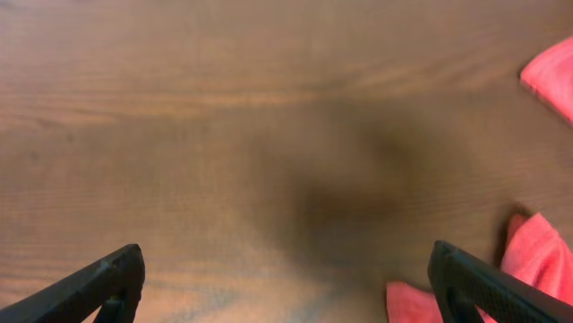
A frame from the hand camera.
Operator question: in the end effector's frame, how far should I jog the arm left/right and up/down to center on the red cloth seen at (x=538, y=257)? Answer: right 19.1 cm, down 8.4 cm
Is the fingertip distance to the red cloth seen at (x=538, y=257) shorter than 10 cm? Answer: no
